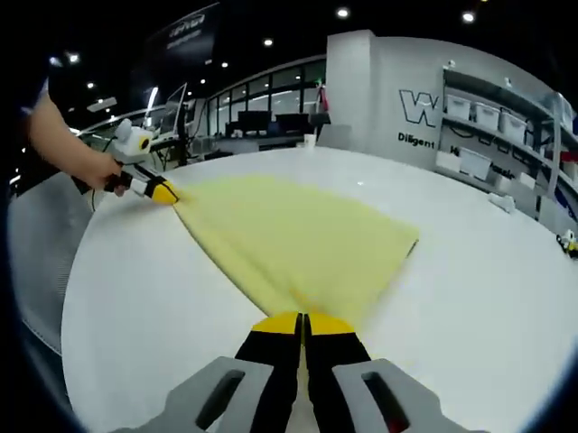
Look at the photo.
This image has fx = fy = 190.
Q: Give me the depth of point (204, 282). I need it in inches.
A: 5.6 inches.
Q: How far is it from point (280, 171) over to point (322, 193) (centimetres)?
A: 19.3 centimetres.
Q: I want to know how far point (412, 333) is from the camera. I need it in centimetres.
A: 10.3 centimetres.
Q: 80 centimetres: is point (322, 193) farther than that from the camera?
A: No.
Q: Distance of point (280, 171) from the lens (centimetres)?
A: 48.0 centimetres.
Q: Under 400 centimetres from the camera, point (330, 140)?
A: Yes.
